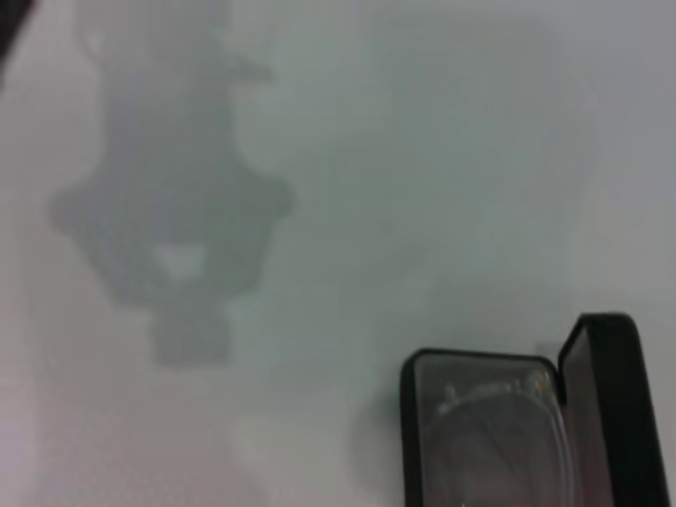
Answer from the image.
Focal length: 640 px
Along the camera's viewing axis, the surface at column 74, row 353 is 23.1 centimeters out.
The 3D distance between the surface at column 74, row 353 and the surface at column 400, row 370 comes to 12.5 centimeters.
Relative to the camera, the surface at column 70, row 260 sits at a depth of 24.3 centimeters.
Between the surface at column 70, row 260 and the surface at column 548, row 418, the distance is 20.1 centimeters.
